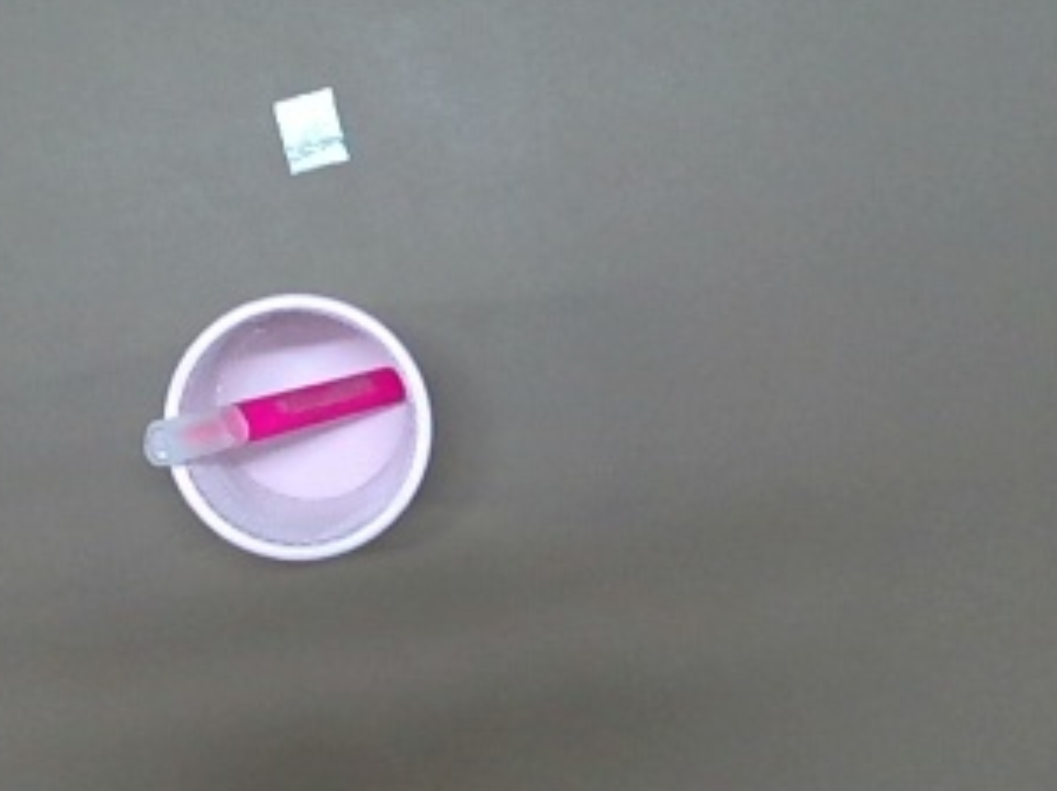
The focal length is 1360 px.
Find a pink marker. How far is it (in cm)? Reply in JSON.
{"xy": [194, 435], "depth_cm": 50.1}
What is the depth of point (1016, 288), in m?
0.54
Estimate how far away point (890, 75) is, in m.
0.53
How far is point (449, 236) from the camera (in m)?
0.54
